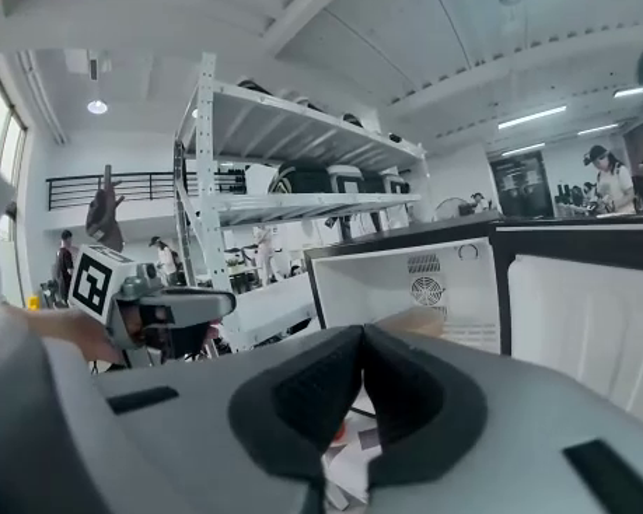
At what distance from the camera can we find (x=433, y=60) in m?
1.437

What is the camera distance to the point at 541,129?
2392 mm

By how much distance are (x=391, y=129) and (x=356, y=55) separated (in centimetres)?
153.2

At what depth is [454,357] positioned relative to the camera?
65 millimetres

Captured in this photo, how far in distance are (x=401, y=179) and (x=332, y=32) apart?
1.457 m

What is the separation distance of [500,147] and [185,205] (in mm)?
5463

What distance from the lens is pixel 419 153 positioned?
1.719 metres

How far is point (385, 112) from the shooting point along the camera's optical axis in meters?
2.408

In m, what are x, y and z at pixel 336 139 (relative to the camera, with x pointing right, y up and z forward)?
(0.074, 0.713, 1.163)

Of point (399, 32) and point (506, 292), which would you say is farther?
point (399, 32)

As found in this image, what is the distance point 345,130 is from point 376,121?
1419 mm

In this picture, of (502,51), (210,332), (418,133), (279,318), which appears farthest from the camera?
(418,133)

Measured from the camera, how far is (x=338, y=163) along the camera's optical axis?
5.474ft

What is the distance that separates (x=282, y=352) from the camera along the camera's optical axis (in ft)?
0.270

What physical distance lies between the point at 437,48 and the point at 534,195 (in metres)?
4.045

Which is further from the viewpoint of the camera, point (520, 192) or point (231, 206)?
point (520, 192)

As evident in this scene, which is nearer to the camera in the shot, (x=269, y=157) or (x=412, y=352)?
(x=412, y=352)

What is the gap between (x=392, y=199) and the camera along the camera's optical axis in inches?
50.60

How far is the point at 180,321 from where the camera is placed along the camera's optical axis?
0.220 m

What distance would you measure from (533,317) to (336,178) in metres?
1.191

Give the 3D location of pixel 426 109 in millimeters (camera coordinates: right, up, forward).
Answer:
(1533, 2222, 2449)

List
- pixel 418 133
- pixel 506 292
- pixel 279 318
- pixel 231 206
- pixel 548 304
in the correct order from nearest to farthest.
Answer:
1. pixel 548 304
2. pixel 506 292
3. pixel 231 206
4. pixel 279 318
5. pixel 418 133

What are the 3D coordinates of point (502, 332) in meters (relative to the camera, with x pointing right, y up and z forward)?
(0.224, -0.108, 0.209)
